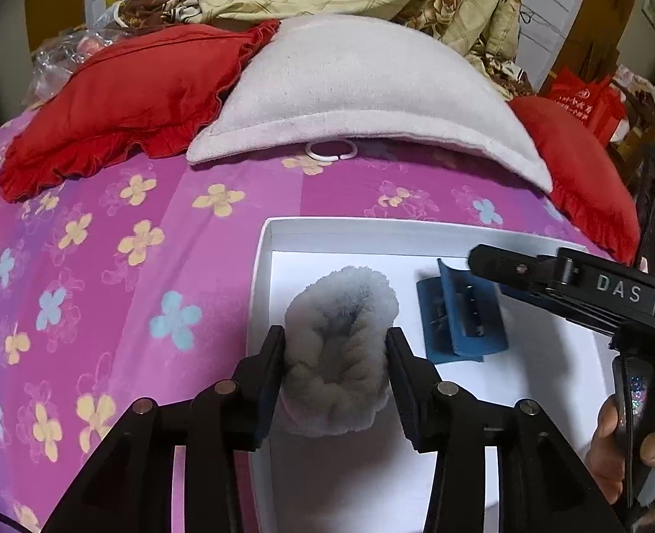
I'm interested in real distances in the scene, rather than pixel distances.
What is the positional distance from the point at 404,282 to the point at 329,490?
0.15m

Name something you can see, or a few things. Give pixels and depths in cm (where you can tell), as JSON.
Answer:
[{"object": "white pillow", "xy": [361, 90], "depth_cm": 21.9}, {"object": "fluffy grey scrunchie", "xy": [340, 335], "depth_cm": 12.1}, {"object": "shallow white tray", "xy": [375, 231], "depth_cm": 18.8}, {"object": "white ring", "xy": [331, 150]}]

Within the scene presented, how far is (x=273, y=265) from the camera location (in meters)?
0.19

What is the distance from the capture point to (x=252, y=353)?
132 millimetres

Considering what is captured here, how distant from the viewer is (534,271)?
0.11 meters

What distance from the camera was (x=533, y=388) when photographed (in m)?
0.16

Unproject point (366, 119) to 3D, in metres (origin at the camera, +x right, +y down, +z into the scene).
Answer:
(0.034, -0.129, 0.226)

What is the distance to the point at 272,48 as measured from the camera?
226 millimetres

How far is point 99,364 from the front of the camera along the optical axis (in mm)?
131

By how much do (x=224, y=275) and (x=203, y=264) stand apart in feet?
0.06

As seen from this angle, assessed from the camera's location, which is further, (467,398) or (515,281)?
(515,281)

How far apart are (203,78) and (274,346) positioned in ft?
0.90

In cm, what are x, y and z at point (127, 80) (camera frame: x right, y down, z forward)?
(-21.7, -20.0, 19.9)

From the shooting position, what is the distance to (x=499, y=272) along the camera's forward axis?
134 millimetres

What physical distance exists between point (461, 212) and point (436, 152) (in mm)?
96

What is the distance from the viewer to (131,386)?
0.429 ft

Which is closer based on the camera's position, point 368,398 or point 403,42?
point 368,398

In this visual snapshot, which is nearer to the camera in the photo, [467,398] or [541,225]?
[467,398]
